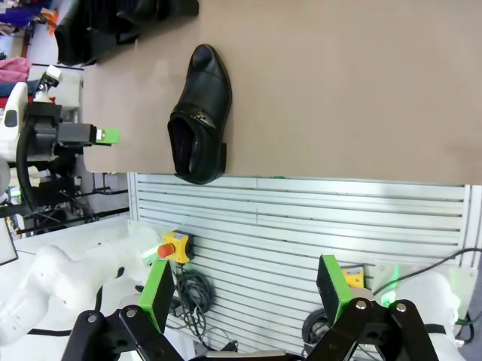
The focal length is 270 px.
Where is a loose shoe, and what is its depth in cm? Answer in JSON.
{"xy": [200, 113], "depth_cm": 45.7}
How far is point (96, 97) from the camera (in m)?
0.758
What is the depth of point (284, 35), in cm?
42.8
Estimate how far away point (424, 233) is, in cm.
46.1
